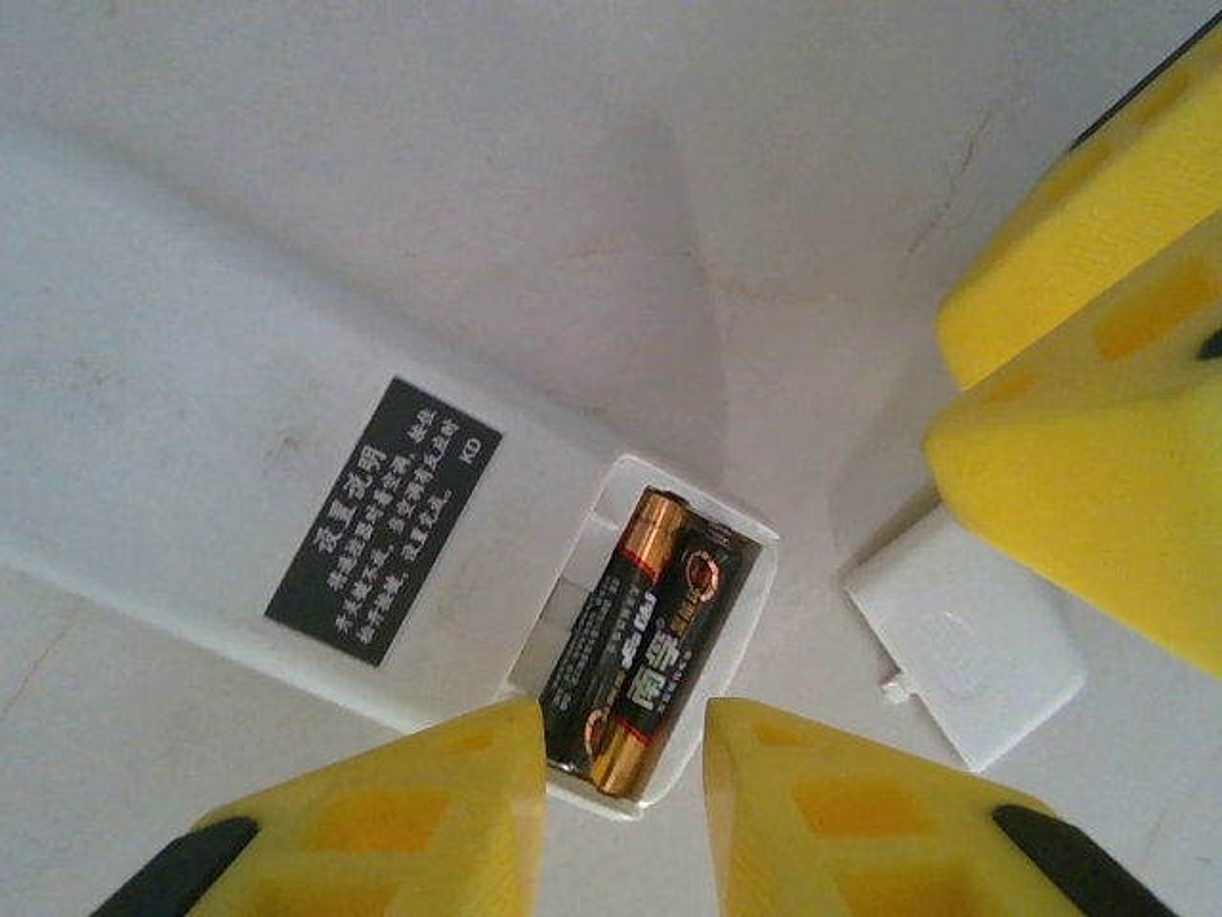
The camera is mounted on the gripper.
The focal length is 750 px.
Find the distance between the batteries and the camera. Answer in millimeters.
117 mm

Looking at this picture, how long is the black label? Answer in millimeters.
37 mm

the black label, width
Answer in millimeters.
17 mm

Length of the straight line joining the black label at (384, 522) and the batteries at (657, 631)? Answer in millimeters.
45 mm

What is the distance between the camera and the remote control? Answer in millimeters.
99 mm

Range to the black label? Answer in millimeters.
104 mm

